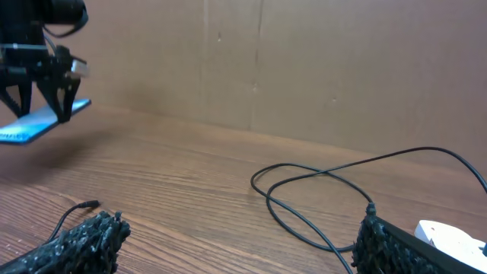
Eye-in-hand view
Q1. How far is the white plug from my fingertips? Reply in plain English.
A1. The white plug lies roughly 36 cm from the fingertips.

